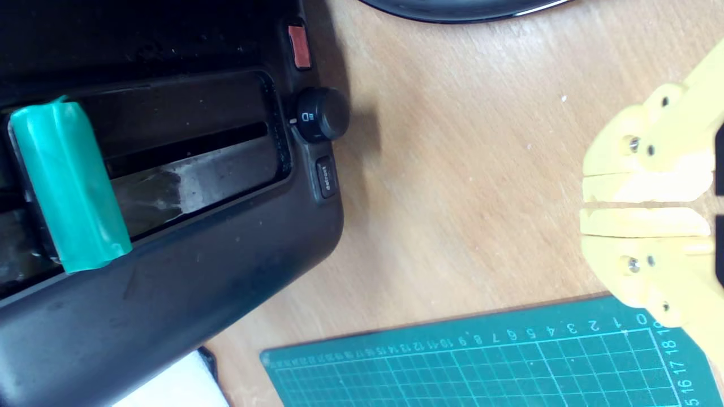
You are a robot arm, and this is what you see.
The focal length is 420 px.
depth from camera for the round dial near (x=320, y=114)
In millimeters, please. 280 millimeters.
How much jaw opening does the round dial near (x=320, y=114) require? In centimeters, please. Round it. Somewhere near 4 centimeters.
